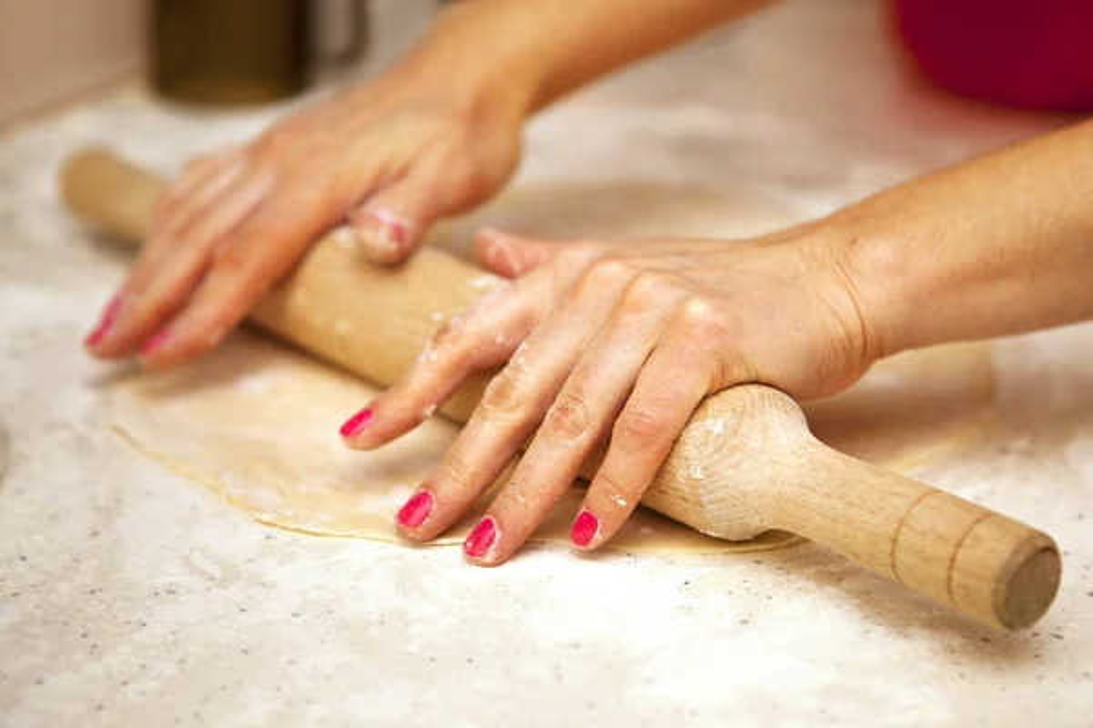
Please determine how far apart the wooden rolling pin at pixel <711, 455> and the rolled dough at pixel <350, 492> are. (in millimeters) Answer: ~136 millimeters.
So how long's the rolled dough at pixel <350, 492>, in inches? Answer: ~12.6 inches.
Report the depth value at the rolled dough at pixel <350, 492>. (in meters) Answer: ~0.738 meters.
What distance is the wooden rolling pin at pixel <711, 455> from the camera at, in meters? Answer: ~0.679 meters.
